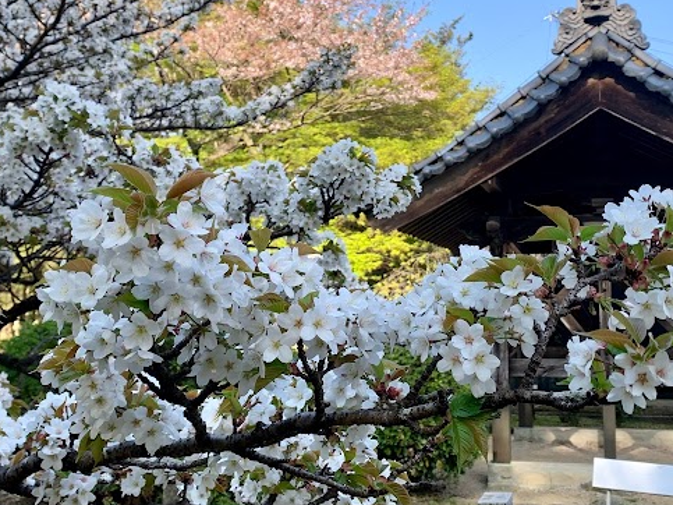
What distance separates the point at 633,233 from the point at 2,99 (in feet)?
16.3

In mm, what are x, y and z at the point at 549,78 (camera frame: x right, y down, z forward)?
(1711, -1392, 5652)

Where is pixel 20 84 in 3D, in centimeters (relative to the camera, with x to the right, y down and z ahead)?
(-243, -129, 556)

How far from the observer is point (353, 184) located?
11.9 feet

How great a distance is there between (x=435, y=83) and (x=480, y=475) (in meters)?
9.03

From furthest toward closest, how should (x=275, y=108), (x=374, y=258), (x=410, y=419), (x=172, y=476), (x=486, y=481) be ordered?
(x=374, y=258) → (x=486, y=481) → (x=275, y=108) → (x=172, y=476) → (x=410, y=419)

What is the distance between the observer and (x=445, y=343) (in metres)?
1.40

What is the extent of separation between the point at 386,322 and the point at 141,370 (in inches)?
19.5

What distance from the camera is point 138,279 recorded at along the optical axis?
1107mm

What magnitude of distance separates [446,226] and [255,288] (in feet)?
21.0

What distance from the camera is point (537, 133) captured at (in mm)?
5775

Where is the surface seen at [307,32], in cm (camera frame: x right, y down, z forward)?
(-55, -416, 1349)

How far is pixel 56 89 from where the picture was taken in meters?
3.40

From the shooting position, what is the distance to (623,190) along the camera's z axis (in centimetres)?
643

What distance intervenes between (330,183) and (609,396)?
2.52 metres

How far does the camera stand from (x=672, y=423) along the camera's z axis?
9039 mm

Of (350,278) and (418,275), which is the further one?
(418,275)

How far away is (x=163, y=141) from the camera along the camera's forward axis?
513 centimetres

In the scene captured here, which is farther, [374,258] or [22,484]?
[374,258]

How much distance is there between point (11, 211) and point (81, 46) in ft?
7.82

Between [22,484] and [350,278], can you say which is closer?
[22,484]

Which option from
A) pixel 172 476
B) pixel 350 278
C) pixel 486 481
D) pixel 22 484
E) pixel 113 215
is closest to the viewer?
pixel 113 215

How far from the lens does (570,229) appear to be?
4.61 feet
